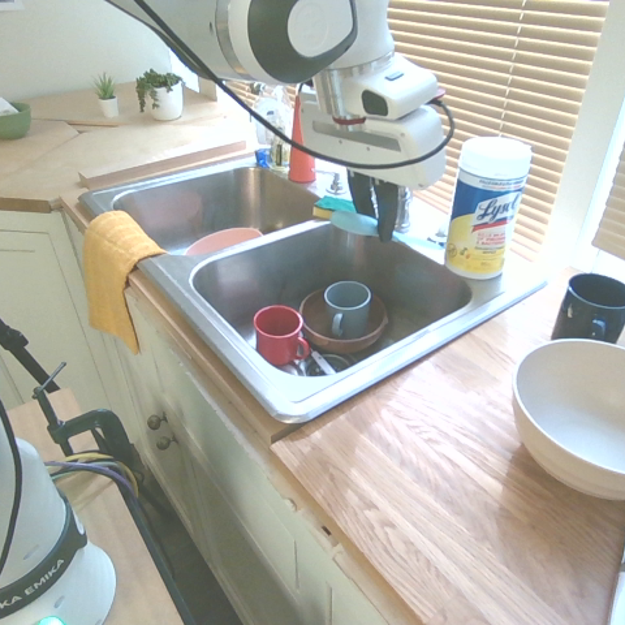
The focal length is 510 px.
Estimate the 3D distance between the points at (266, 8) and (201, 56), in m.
0.105
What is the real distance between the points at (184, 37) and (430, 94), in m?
0.234
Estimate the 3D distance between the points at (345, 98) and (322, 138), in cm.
10.7
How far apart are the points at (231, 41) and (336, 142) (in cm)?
19.1
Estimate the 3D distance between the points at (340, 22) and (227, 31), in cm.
9.4
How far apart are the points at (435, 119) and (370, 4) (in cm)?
11.8
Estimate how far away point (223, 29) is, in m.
0.431
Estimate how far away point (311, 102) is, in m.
0.589
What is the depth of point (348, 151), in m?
0.587
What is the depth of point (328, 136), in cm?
59.9
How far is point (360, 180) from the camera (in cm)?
61.2
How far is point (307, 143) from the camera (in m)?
0.640
